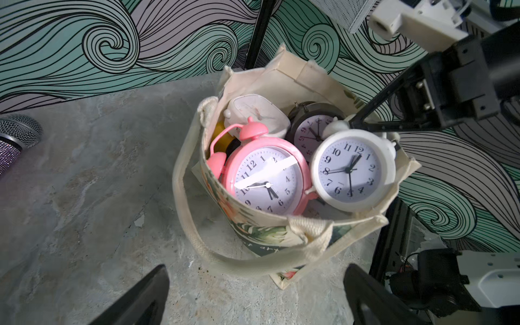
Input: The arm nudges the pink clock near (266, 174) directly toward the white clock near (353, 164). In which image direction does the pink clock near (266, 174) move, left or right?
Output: right
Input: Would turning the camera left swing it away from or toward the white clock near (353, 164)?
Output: away from
